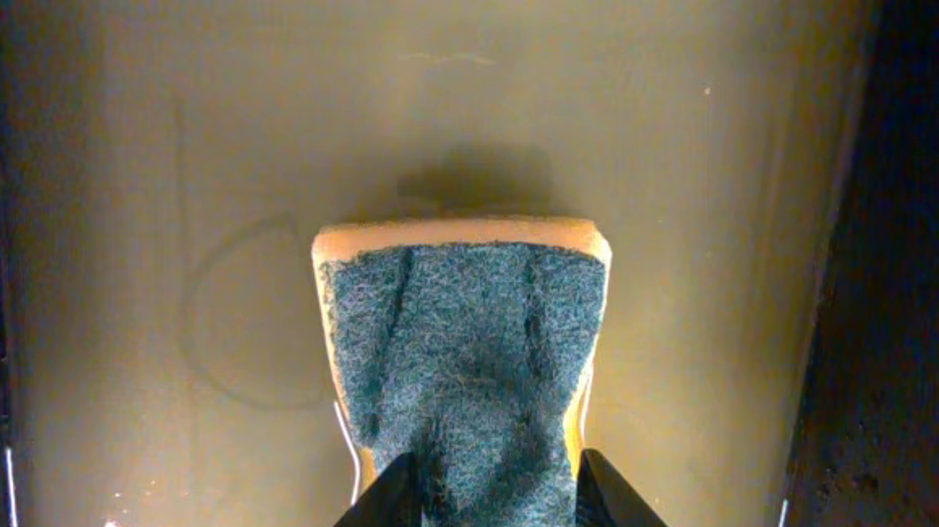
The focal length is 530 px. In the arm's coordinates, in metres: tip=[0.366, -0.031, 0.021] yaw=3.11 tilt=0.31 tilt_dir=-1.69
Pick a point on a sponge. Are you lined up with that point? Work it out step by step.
Sponge: pixel (463, 300)
Where the gripper would land: (498, 479)
Gap right in the image ~ -0.007 m
Gap up in the image ~ 0.033 m
Image right, in the arm's axes = (cos(yaw), sin(yaw)) = (cos(3.11), sin(3.11)) = (-1.000, 0.032)
Image up, in the arm's axes = (-sin(yaw), cos(yaw)) = (-0.032, -1.000)
Move = gap right * image right + gap up * image up = -0.007 * (-1.000, 0.032) + 0.033 * (-0.032, -1.000) = (0.006, -0.033) m
Goal = tip + move = (0.366, -0.031) + (0.006, -0.033) = (0.372, -0.064) m
Length of the move = sqrt(0.006**2 + (-0.033)**2) = 0.034 m
Lined up (within 0.02 m)? 0.034 >= 0.02, so no
